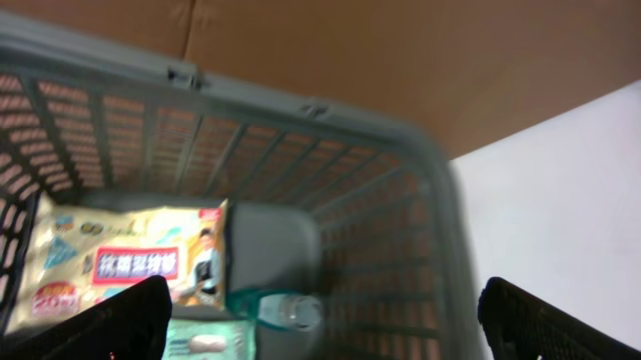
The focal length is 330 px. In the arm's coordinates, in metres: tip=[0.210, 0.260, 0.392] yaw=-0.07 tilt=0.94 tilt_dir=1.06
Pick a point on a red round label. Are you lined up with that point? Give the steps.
Red round label: at (56, 298)
Going straight down, the gripper lands at: (173, 299)
Offset right in the picture ≈ -0.105 m
Offset up in the picture ≈ 0.000 m
Picture right, in the arm's axes = (cos(yaw), sin(yaw)) = (cos(-0.07), sin(-0.07)) = (0.998, -0.070)
Picture up, in the arm's axes = (-sin(yaw), cos(yaw)) = (0.070, 0.998)
Move = offset right * picture right + offset up * picture up = -0.105 * (0.998, -0.070) + 0.000 * (0.070, 0.998) = (-0.105, 0.007) m
Goal = tip + move = (0.210, 0.260) + (-0.105, 0.007) = (0.105, 0.267) m
Distance to move = sqrt((-0.105)^2 + 0.007^2) = 0.105 m
Lined up (within 0.02 m)? 0.105 >= 0.02, so no
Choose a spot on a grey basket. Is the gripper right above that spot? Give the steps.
Grey basket: at (134, 133)
Going straight down, the gripper lands at: (173, 299)
Offset right in the picture ≈ -0.067 m
Offset up in the picture ≈ 0.138 m
Picture right, in the arm's axes = (cos(yaw), sin(yaw)) = (cos(-0.07), sin(-0.07)) = (0.998, -0.070)
Picture up, in the arm's axes = (-sin(yaw), cos(yaw)) = (0.070, 0.998)
Move = offset right * picture right + offset up * picture up = -0.067 * (0.998, -0.070) + 0.138 * (0.070, 0.998) = (-0.057, 0.142) m
Goal = tip + move = (0.210, 0.260) + (-0.057, 0.142) = (0.153, 0.402) m
Distance to move = sqrt((-0.057)^2 + 0.142^2) = 0.153 m
Lined up (within 0.02 m)? 0.153 >= 0.02, so no
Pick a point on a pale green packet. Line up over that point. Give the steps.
Pale green packet: at (203, 340)
Going straight down, the gripper lands at: (173, 299)
Offset right in the picture ≈ 0.041 m
Offset up in the picture ≈ -0.044 m
Picture right, in the arm's axes = (cos(yaw), sin(yaw)) = (cos(-0.07), sin(-0.07)) = (0.998, -0.070)
Picture up, in the arm's axes = (-sin(yaw), cos(yaw)) = (0.070, 0.998)
Move = offset right * picture right + offset up * picture up = 0.041 * (0.998, -0.070) + (-0.044) * (0.070, 0.998) = (0.038, -0.047) m
Goal = tip + move = (0.210, 0.260) + (0.038, -0.047) = (0.248, 0.213) m
Distance to move = sqrt(0.038^2 + (-0.047)^2) = 0.060 m
Already lined up (within 0.02 m)? 0.060 >= 0.02, so no
